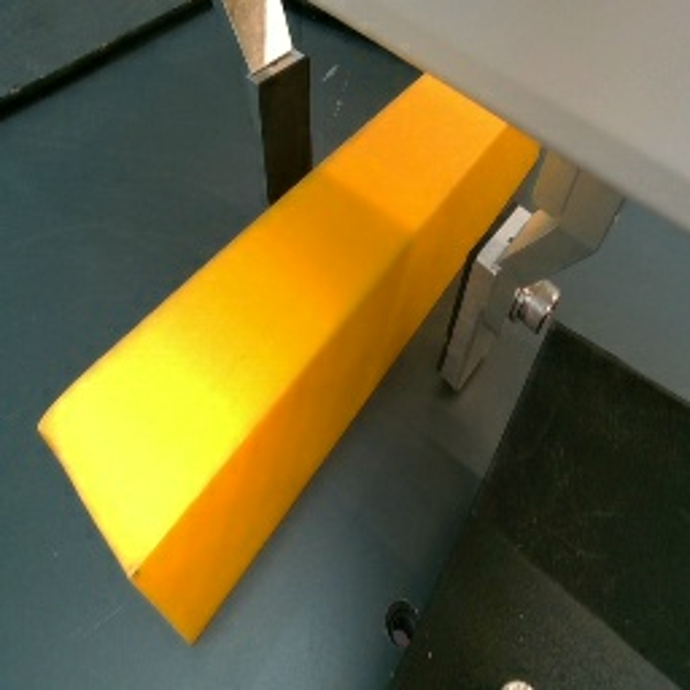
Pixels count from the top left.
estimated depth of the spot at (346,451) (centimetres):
12.3
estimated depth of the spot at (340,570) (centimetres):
10.7
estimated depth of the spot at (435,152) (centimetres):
13.2
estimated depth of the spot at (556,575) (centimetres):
9.7
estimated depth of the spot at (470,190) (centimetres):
13.4
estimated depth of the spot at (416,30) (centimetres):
6.2
